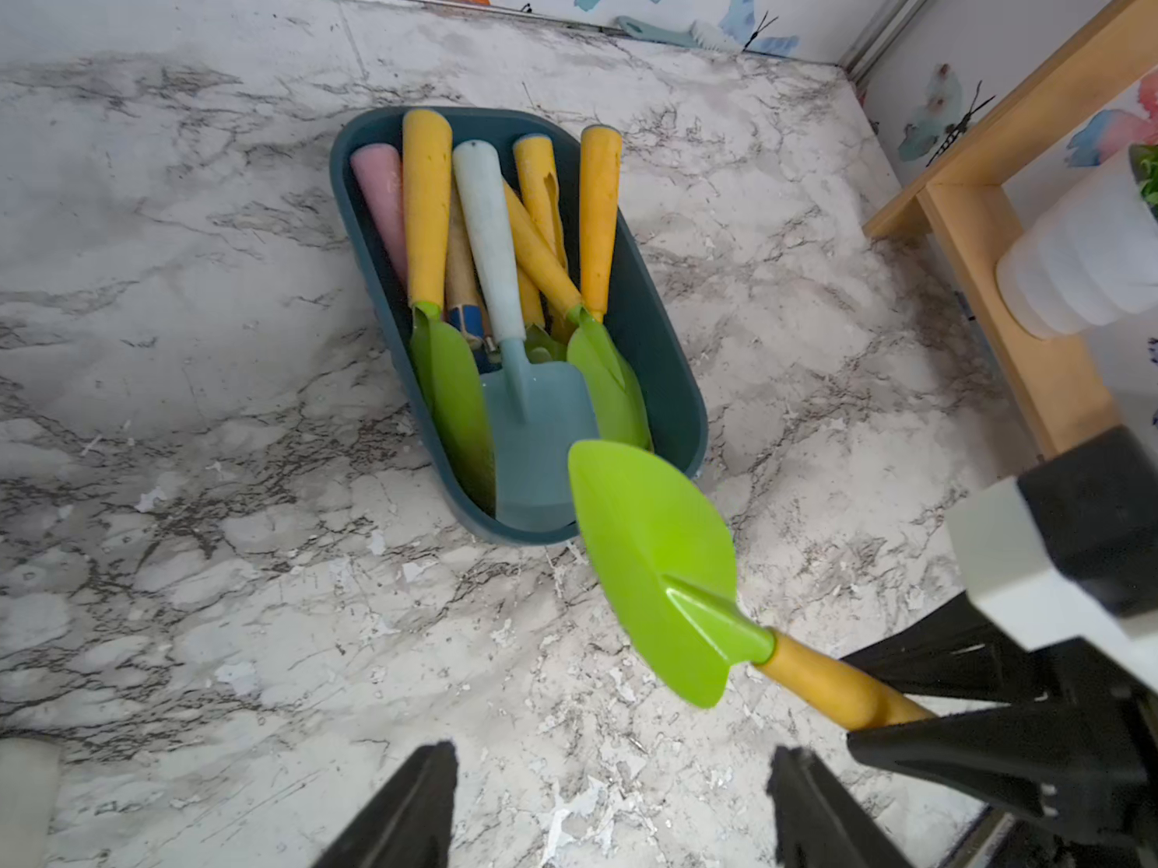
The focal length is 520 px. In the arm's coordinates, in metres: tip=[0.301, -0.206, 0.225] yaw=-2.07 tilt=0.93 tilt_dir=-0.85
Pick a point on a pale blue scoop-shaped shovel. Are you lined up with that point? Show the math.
Pale blue scoop-shaped shovel: at (539, 410)
Going straight down, the gripper lands at: (444, 727)
Gap right in the image: about 0.025 m
Gap up in the image: about 0.150 m
Image right, in the arm's axes = (cos(yaw), sin(yaw)) = (cos(-2.07), sin(-2.07)) = (-0.479, -0.878)
Image up, in the arm's axes = (-sin(yaw), cos(yaw)) = (0.878, -0.479)
Move = gap right * image right + gap up * image up = 0.025 * (-0.479, -0.878) + 0.150 * (0.878, -0.479) = (0.120, -0.094) m
Target = tip + move = (0.301, -0.206) + (0.120, -0.094) = (0.421, -0.300) m
Length of the move = sqrt(0.120^2 + (-0.094)^2) = 0.152 m
Lined up (within 0.02 m)? 0.152 >= 0.02, so no
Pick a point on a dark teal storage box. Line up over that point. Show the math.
Dark teal storage box: at (638, 322)
Going straight down, the gripper lands at: (444, 727)
Gap right in the image: about 0.092 m
Gap up in the image: about 0.229 m
Image right, in the arm's axes = (cos(yaw), sin(yaw)) = (cos(-2.07), sin(-2.07)) = (-0.479, -0.878)
Image up, in the arm's axes = (-sin(yaw), cos(yaw)) = (0.878, -0.479)
Move = gap right * image right + gap up * image up = 0.092 * (-0.479, -0.878) + 0.229 * (0.878, -0.479) = (0.157, -0.190) m
Target = tip + move = (0.301, -0.206) + (0.157, -0.190) = (0.458, -0.396) m
Length of the move = sqrt(0.157^2 + (-0.190)^2) = 0.246 m
Lined up before moving (within 0.02 m)? 0.246 >= 0.02, so no
